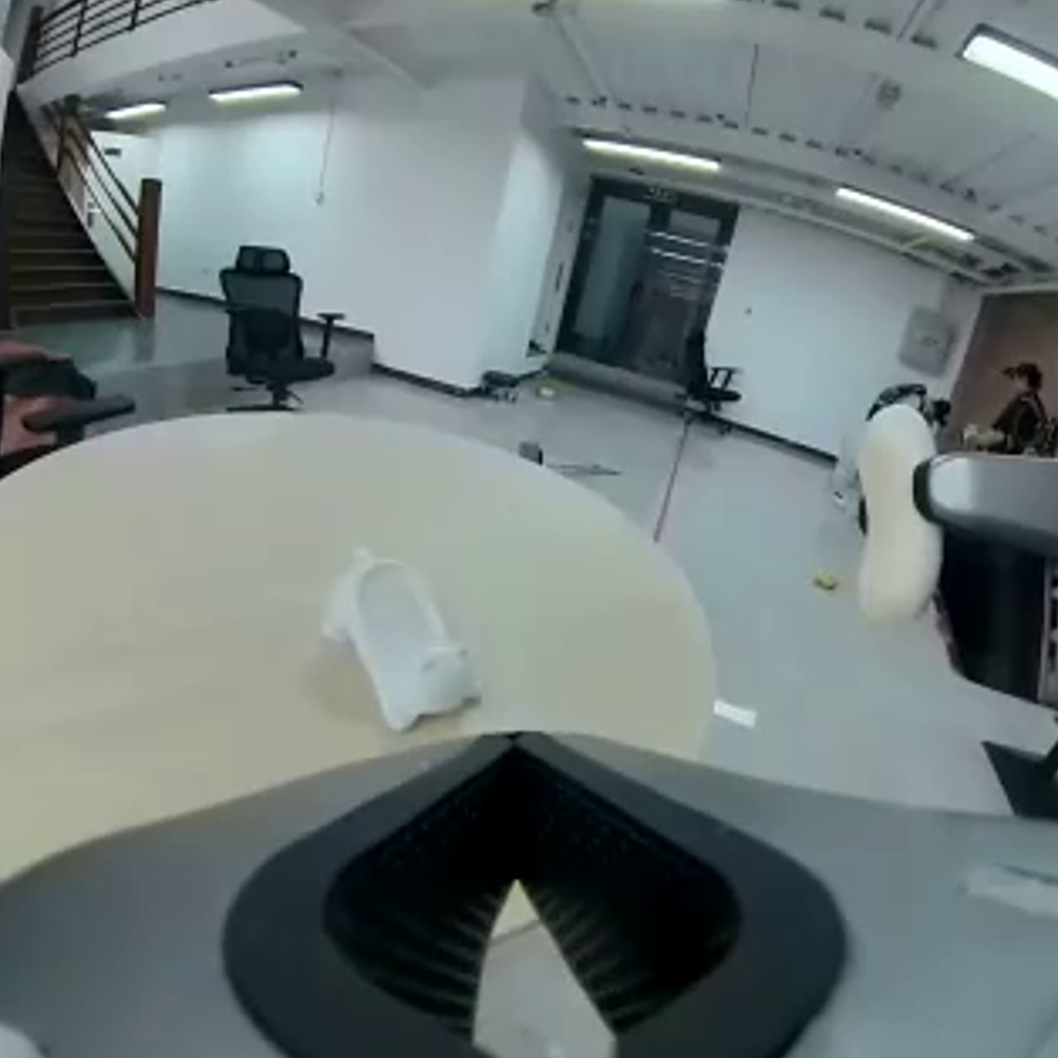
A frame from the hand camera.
I'm wondering whether the dish at (402, 645) is less wide than 10cm. (Y/N)
Y

Find the depth of the dish at (402, 645).
about 40.0cm

